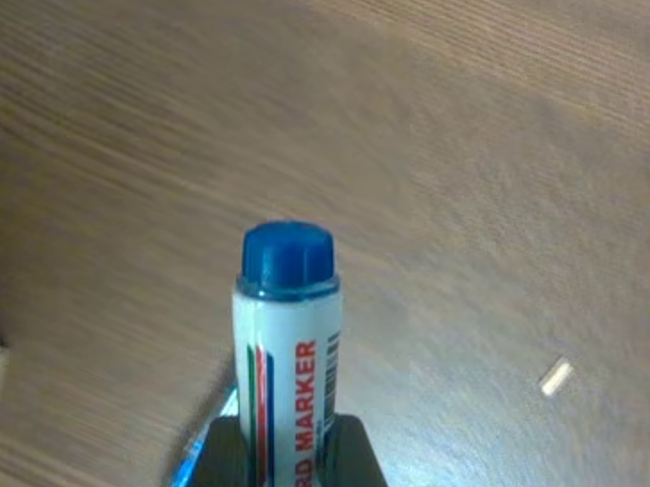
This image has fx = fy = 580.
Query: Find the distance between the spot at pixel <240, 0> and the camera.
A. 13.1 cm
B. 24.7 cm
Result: B. 24.7 cm
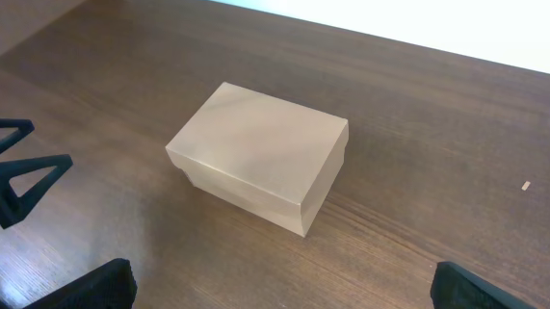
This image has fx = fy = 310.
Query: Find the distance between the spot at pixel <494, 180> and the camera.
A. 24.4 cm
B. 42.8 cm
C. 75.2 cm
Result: B. 42.8 cm
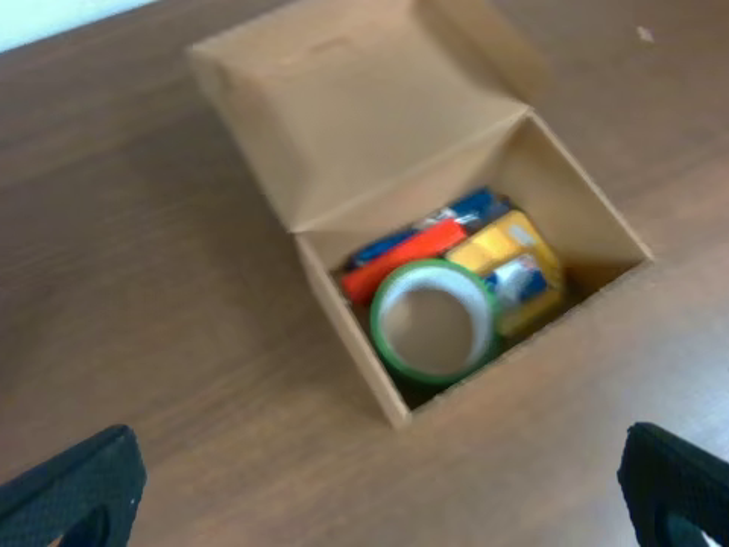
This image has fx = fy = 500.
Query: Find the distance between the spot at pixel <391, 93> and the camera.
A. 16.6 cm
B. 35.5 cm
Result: B. 35.5 cm
